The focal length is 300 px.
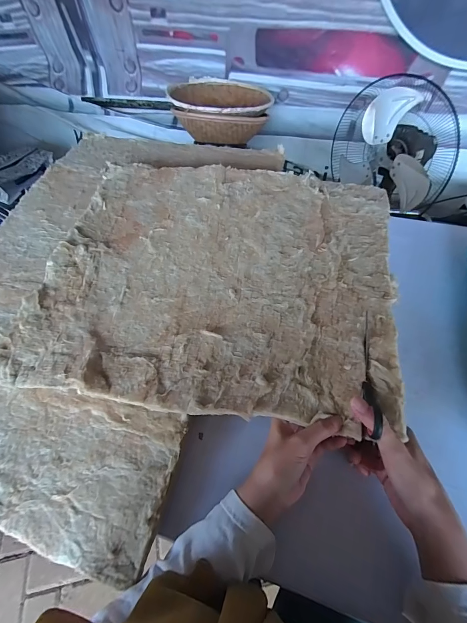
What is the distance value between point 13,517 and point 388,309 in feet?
1.72

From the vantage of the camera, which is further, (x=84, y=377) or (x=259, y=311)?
(x=259, y=311)

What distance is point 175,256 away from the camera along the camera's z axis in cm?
50.4

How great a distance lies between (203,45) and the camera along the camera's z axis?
1.29 metres

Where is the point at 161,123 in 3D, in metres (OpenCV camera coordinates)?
(-0.384, -1.005, 1.584)

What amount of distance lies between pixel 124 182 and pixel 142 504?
572mm

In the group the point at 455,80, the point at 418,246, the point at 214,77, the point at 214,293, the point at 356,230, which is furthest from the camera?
the point at 214,77

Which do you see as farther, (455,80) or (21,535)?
(455,80)

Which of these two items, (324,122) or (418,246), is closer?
(418,246)

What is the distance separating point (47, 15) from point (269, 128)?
116.9cm

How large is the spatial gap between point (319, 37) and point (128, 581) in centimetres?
162.1

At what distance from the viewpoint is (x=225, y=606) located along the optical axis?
0.26 m

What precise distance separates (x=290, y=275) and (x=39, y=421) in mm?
411

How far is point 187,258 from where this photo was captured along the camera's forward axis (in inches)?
19.57

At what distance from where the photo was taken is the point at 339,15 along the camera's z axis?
1.08 m

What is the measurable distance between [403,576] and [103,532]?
12.52 inches

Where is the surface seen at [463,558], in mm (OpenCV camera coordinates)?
(191, 205, 262)

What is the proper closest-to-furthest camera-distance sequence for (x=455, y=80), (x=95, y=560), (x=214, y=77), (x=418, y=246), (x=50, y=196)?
(x=95, y=560), (x=418, y=246), (x=50, y=196), (x=455, y=80), (x=214, y=77)

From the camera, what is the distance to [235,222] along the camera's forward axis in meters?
0.54

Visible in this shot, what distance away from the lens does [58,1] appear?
4.263 ft

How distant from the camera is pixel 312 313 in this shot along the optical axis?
16.64 inches

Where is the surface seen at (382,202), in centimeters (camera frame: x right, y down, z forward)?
(27.5, -20.3, 56.7)

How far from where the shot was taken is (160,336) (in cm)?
42.5
